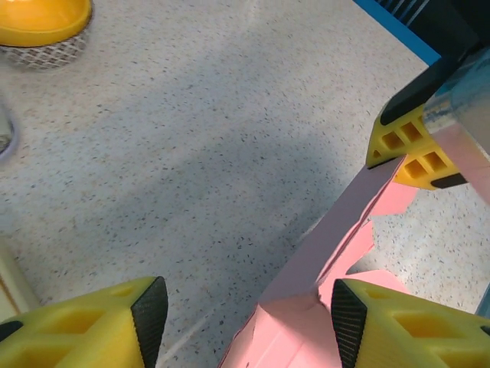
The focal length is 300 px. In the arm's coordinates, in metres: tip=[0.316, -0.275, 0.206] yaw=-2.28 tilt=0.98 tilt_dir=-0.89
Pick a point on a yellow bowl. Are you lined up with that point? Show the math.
Yellow bowl: pixel (31, 23)
Spot straight below the gripper: (192, 323)
Offset right in the image: about -0.193 m
Offset up in the image: about 0.271 m
Image right, in the arm's axes = (cos(yaw), sin(yaw)) = (cos(-2.28), sin(-2.28)) = (-0.651, -0.759)
Image up, in the arm's axes = (-sin(yaw), cos(yaw)) = (0.759, -0.651)
Move = offset right * image right + offset up * image up = -0.193 * (-0.651, -0.759) + 0.271 * (0.759, -0.651) = (0.331, -0.030) m
Target = tip + move = (0.316, -0.275) + (0.331, -0.030) = (0.647, -0.305) m
Length of the move = sqrt(0.331^2 + (-0.030)^2) = 0.332 m
Lined up (within 0.02 m)? 0.332 >= 0.02, so no
